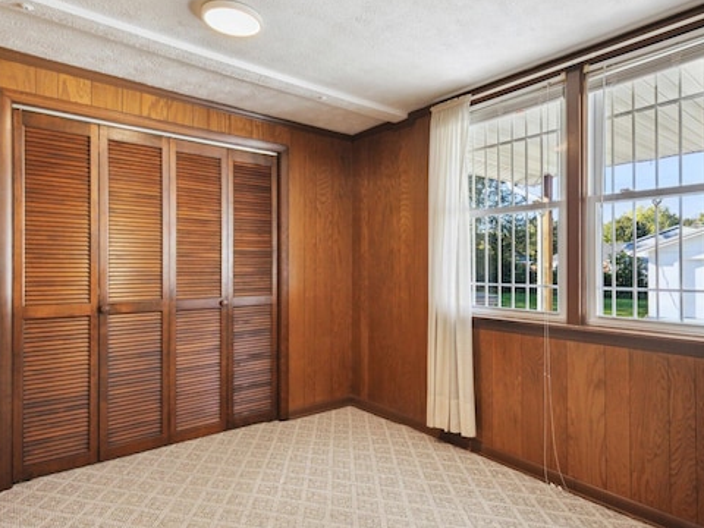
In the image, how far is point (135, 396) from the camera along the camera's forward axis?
334cm

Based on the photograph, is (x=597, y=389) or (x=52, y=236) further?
(x=52, y=236)

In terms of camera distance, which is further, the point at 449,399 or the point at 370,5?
the point at 449,399

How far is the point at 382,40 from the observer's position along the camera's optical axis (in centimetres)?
264

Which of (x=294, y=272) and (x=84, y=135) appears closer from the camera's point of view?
(x=84, y=135)

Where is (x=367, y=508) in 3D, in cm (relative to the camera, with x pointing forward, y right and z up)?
(247, 9, -131)

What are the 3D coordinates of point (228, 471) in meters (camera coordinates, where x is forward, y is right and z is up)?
(2.99, -0.77, -1.31)

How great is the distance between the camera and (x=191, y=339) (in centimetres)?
360

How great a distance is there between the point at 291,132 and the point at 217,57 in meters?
1.21

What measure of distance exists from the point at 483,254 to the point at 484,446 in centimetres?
135

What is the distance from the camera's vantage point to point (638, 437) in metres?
2.28

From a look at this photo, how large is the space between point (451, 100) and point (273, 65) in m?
1.24

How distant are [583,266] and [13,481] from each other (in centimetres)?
357

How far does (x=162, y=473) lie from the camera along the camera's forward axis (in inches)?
118

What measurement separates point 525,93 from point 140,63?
2.40 metres

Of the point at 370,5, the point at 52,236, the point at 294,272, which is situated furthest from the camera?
the point at 294,272

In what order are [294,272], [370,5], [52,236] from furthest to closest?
[294,272], [52,236], [370,5]

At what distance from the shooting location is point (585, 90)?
8.61ft

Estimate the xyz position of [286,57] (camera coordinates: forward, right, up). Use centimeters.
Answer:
(293, -38, 124)

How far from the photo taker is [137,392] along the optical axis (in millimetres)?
3351

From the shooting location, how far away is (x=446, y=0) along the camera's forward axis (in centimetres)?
223

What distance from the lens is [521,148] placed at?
306 cm

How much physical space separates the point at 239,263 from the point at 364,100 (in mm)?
1596
